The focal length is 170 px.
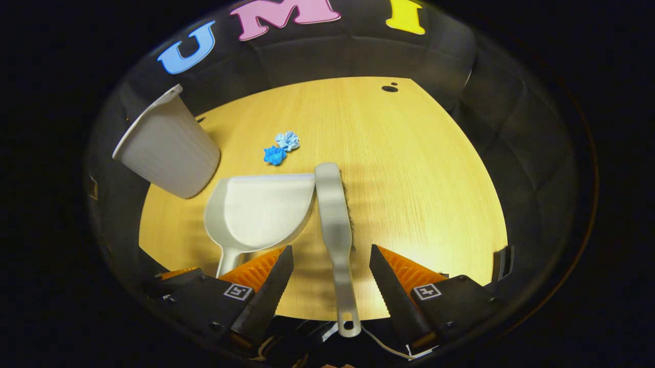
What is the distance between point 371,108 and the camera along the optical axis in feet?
1.190

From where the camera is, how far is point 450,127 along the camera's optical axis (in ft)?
1.013

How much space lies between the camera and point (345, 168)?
273 millimetres

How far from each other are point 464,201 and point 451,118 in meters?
0.296

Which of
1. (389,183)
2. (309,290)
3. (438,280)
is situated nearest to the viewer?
(438,280)

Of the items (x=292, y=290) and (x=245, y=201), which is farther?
(x=245, y=201)

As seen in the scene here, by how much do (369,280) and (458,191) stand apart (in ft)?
0.753

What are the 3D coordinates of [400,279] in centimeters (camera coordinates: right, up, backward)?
(4.7, -6.8, -8.4)

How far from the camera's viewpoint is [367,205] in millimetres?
236

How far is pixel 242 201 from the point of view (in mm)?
260

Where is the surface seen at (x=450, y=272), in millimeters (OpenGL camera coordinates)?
(183, -146, -163)

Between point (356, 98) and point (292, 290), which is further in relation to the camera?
point (356, 98)

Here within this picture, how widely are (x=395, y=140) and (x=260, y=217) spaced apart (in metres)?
0.299

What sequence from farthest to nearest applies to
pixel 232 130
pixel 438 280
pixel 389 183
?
pixel 232 130 → pixel 389 183 → pixel 438 280

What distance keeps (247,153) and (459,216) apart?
43.5 cm

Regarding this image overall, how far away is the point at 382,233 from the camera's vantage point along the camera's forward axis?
213 millimetres

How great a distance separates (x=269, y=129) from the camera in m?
0.352

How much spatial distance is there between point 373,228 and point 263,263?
0.159 metres

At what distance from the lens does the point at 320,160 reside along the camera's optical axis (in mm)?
288

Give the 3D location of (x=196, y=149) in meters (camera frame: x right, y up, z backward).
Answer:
(-0.256, 0.084, -0.230)

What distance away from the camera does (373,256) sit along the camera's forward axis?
0.130 metres

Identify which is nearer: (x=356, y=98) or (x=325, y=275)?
(x=325, y=275)

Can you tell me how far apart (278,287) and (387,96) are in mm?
531
